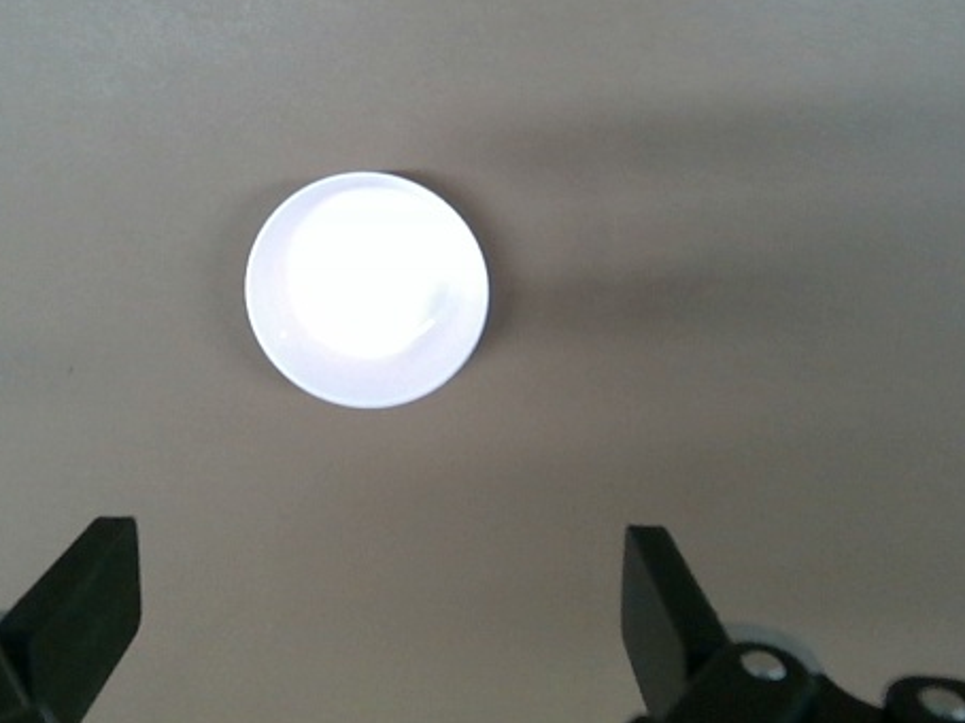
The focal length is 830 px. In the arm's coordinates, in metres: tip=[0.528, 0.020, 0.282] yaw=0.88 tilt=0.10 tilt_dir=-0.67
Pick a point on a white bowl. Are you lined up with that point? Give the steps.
White bowl: pixel (368, 277)
Spot straight below the gripper: (412, 278)
Gap right in the image ≈ -0.024 m
Gap up in the image ≈ 0.001 m
Image right, in the arm's axes = (cos(yaw), sin(yaw)) = (cos(0.88), sin(0.88)) = (0.637, 0.771)
Image up, in the arm's axes = (-sin(yaw), cos(yaw)) = (-0.771, 0.637)
Move = gap right · image right + gap up · image up = -0.024 · (0.637, 0.771) + 0.001 · (-0.771, 0.637) = (-0.016, -0.018) m
Target = tip + move = (0.528, 0.020) + (-0.016, -0.018) = (0.512, 0.002) m
Distance to move = √((-0.016)² + (-0.018)²) = 0.024 m
Lined up (within 0.02 m)? 0.024 ≥ 0.02, so no
